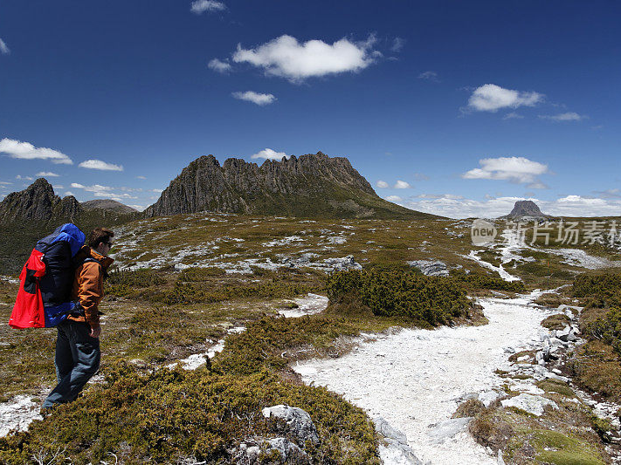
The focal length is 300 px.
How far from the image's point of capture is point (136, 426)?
5.73m

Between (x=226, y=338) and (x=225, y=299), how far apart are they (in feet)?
34.3

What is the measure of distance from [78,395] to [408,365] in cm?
1173

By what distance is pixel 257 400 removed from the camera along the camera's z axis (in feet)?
21.7

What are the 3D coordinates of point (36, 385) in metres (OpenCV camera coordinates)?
(-7.33, 4.11, 8.11)

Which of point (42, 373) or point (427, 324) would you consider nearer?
point (42, 373)

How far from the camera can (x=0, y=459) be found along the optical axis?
472cm

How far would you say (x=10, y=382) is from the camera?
8115mm

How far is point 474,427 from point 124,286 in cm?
2638

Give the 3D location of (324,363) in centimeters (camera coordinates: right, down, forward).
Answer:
(61, 571, 1294)

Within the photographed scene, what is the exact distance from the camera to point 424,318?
20.2 metres

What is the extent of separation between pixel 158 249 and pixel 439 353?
6366 centimetres

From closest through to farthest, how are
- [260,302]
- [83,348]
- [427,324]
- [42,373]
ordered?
[83,348] < [42,373] < [427,324] < [260,302]

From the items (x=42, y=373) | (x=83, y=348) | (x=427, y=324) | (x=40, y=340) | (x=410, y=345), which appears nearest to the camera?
(x=83, y=348)

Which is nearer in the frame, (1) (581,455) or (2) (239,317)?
(1) (581,455)

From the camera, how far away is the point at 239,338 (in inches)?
548

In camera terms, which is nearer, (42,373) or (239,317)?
(42,373)

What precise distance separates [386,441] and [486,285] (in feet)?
121

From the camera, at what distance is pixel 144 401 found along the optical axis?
6.36 metres

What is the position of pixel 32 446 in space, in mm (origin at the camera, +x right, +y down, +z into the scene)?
(-4627, 3580, 5052)

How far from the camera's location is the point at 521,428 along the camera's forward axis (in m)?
7.36

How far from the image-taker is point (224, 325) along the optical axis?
16.6 m

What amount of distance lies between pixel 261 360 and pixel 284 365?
94 cm
